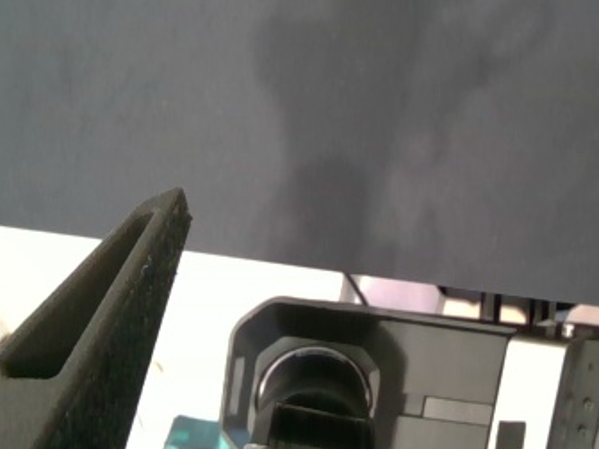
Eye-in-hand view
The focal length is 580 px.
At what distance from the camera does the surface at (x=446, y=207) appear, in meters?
0.370
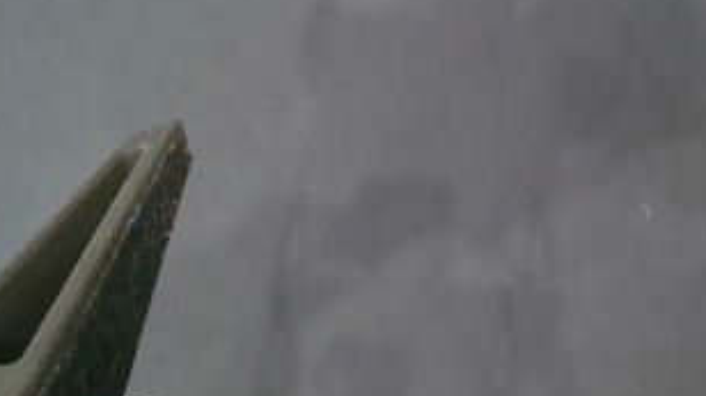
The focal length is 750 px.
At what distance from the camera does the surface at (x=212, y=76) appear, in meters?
0.314
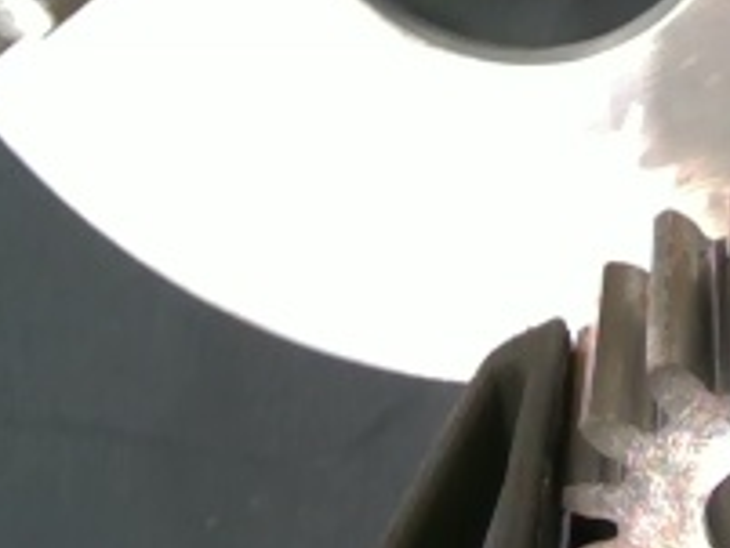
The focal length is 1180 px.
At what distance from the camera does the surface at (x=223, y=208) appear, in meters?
0.153
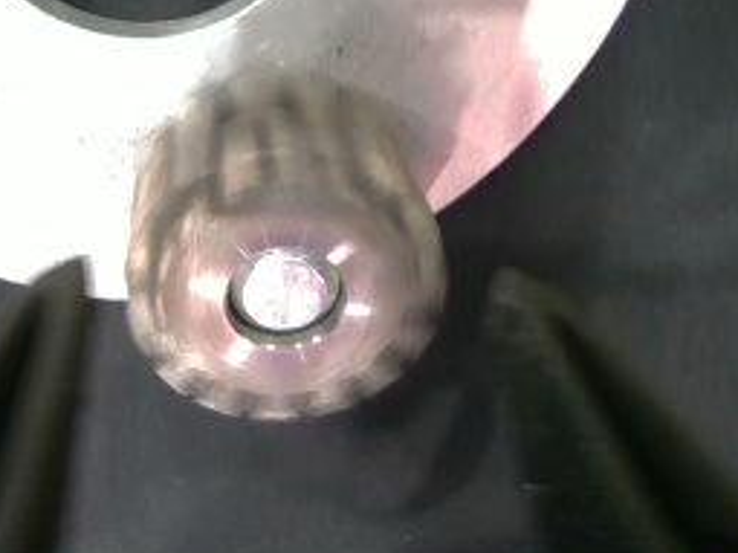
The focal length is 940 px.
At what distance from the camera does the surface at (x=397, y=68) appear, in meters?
0.136
